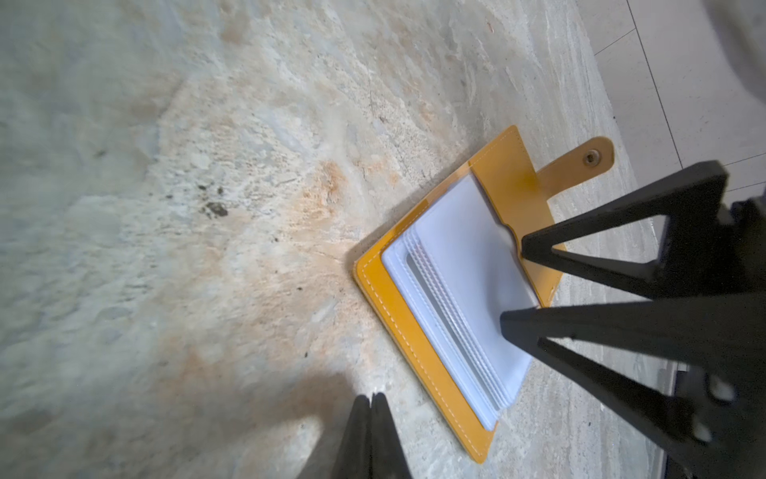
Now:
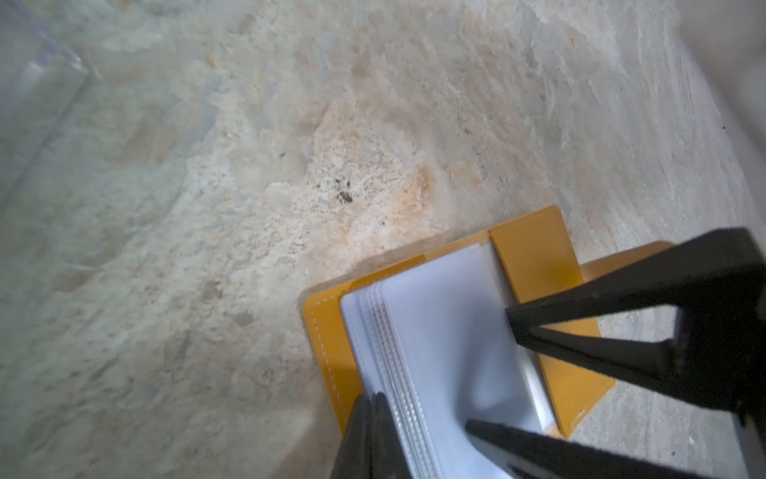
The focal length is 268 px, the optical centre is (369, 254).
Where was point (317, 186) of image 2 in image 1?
[168, 197]
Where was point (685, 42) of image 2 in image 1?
[583, 37]
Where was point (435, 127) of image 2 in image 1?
[343, 114]
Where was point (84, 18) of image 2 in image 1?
out of view
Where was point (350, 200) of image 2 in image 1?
[223, 213]
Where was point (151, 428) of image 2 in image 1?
out of view
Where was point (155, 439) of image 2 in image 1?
out of view
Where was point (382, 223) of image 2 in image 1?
[274, 239]
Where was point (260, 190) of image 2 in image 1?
[58, 211]
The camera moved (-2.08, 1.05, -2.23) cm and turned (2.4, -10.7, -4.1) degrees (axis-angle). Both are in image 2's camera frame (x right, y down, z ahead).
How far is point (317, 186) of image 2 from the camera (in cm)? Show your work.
Same point in image 1: (168, 197)
Lens distortion: small
Corrected for the turn = (168, 197) rotated by (-2.4, 10.7, 4.1) degrees = (242, 203)
Disparity in x = 242 - 317 = -75 px
Pixels from centre = 242 - 369 = -127 px
Depth = (focal length × move right - pixels from centre × move ahead) / disparity = (268 × (-2.08) - (-127) × (-2.23)) / (-75) = (-557.44 - 283.21) / (-75) = -840.65 / (-75) = 11.2 cm
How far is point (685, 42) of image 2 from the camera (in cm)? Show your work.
Same point in image 1: (583, 37)
Lens distortion: small, but non-square pixels can throw off triangulation
Estimated depth ≈ 36.1 cm
